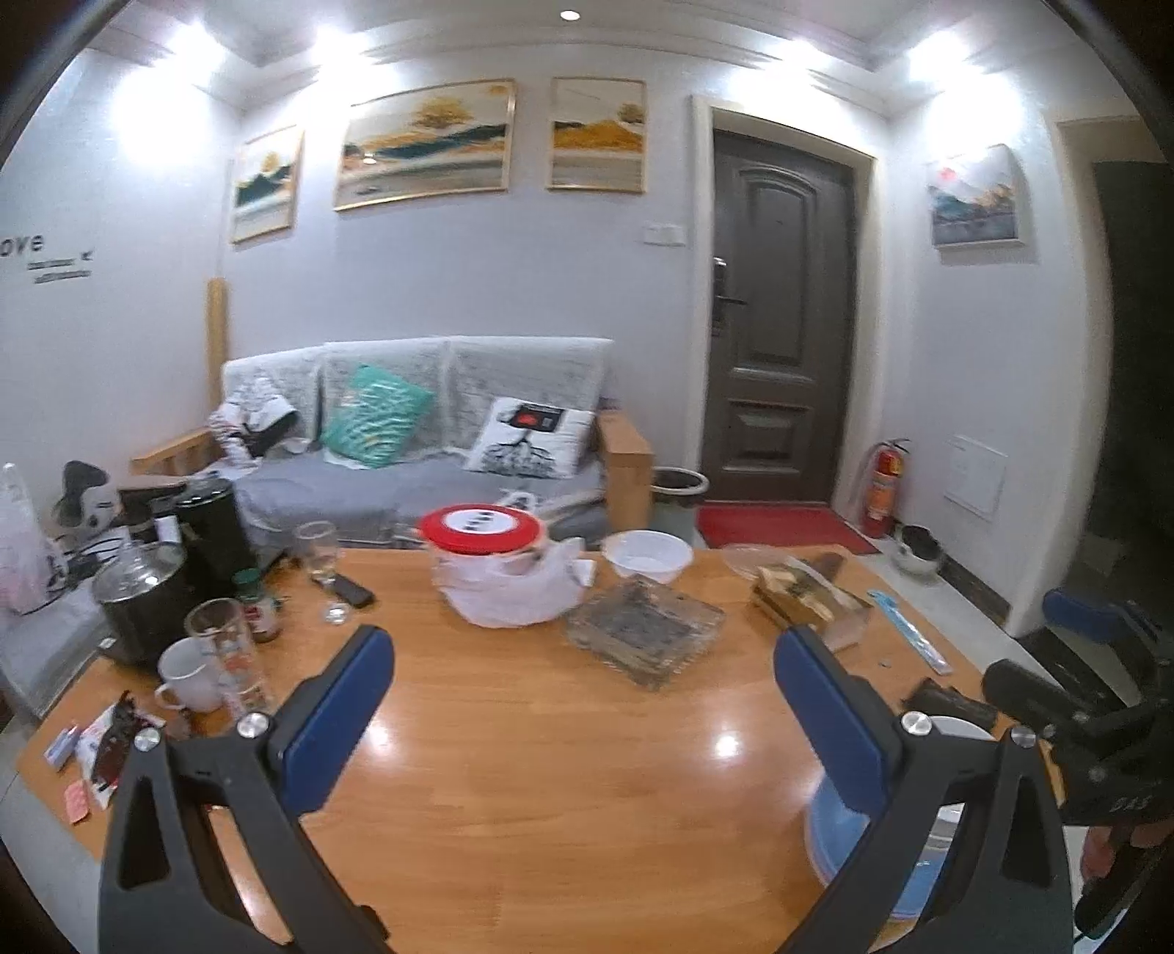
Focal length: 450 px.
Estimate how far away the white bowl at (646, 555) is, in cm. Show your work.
Real size ≈ 14.8 cm
Edge pixels: (601, 547), (691, 563)
Size in the image = √((691 - 601)² + (563 - 547)²) = 91 px
Distance = focal length × real size / size in the image = 450 × 14.8 / 91 = 73.2 cm
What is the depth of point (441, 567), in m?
0.566
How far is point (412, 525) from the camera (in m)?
1.222
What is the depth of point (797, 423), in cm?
218.9
